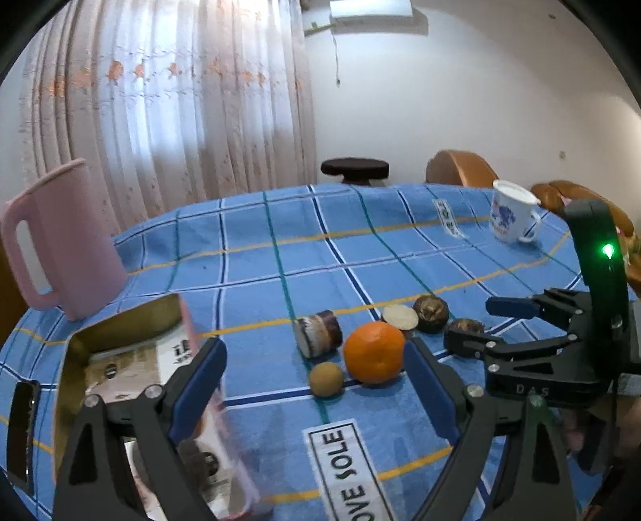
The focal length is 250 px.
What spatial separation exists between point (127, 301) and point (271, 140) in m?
1.743

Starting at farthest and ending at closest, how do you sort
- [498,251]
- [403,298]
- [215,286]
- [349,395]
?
[498,251] → [215,286] → [403,298] → [349,395]

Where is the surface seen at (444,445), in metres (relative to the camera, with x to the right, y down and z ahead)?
(0.089, 0.117, 0.119)

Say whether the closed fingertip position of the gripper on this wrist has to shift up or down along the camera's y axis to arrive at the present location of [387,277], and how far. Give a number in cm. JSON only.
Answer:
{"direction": "up", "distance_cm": 3.1}

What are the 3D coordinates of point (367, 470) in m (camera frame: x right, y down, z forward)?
(0.034, 0.123, 0.114)

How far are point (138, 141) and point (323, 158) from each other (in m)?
1.959

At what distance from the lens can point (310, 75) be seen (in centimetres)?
187.6

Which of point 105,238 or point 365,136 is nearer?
point 105,238

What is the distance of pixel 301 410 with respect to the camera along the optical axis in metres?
0.156

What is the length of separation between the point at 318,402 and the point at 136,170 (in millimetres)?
1059

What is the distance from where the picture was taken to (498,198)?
332 millimetres

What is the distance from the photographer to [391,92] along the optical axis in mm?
1817

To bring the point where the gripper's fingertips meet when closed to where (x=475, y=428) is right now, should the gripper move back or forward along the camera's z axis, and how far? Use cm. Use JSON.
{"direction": "back", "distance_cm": 8.0}

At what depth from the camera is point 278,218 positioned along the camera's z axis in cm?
37.2

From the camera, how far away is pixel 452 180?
3.949 feet

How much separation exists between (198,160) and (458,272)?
1.276 meters

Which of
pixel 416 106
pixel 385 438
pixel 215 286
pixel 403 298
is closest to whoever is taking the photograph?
pixel 385 438

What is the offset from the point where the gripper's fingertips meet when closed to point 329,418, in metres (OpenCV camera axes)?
(0.012, 0.066, 0.019)

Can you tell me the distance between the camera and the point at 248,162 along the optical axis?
1.436 metres

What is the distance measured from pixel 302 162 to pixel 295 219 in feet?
6.523

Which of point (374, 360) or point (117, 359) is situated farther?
point (117, 359)

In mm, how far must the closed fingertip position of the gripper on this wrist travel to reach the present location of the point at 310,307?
116

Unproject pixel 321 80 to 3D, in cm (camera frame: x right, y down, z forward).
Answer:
(8.3, -194.8, 189.7)

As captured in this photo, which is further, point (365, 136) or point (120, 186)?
point (365, 136)

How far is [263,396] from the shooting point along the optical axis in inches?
6.57

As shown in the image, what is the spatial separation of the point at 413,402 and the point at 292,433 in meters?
0.090

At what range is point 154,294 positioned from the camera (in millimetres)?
276
